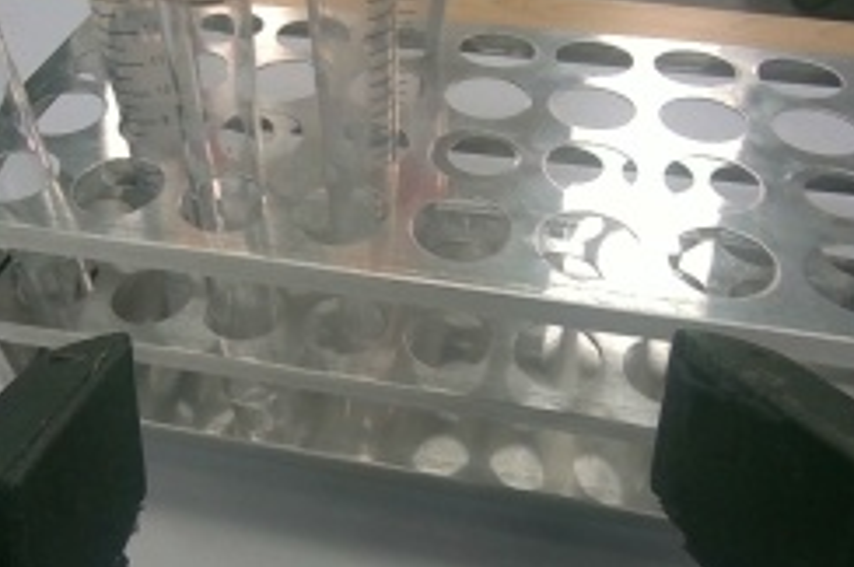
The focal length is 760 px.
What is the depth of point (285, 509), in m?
0.19
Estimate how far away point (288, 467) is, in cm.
19.7
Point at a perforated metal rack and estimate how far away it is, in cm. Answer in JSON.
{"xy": [817, 204], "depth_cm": 15.1}
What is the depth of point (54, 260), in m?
0.16
